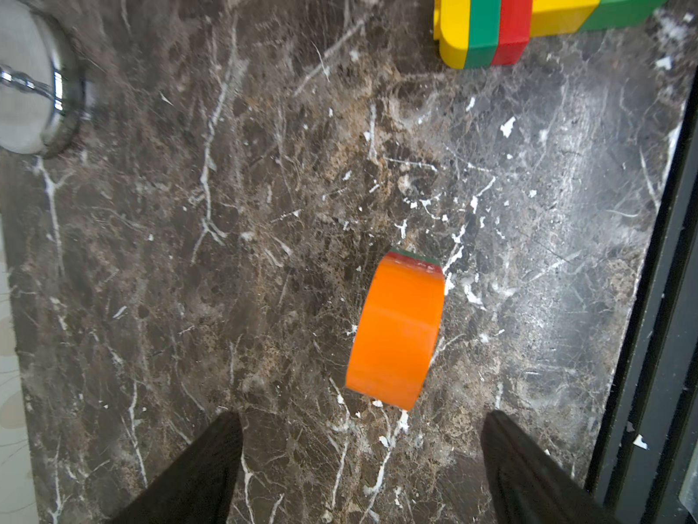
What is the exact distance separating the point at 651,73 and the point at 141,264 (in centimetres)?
48.9

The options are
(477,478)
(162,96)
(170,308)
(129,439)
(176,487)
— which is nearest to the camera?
(176,487)

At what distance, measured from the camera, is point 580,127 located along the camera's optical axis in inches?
8.34

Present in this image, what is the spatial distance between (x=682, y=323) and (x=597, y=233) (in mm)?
88

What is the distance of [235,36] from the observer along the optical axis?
0.898ft

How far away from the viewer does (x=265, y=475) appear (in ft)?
1.122

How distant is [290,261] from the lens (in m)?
0.292

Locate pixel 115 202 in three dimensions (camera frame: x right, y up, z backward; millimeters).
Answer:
(-262, 63, -341)

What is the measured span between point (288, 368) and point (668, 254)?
0.337m

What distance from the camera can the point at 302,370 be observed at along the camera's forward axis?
30.7 cm

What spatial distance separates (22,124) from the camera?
335 millimetres

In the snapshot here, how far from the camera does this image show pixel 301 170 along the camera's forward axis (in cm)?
27.5

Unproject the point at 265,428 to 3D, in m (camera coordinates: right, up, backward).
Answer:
(-0.092, -0.175, -0.332)

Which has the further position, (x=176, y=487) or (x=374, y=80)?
(x=374, y=80)

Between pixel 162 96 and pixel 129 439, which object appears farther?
pixel 129 439

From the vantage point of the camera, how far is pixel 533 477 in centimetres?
6.7

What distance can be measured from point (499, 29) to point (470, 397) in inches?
10.71

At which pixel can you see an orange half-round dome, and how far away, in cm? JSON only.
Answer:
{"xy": [393, 327], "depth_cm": 11.8}
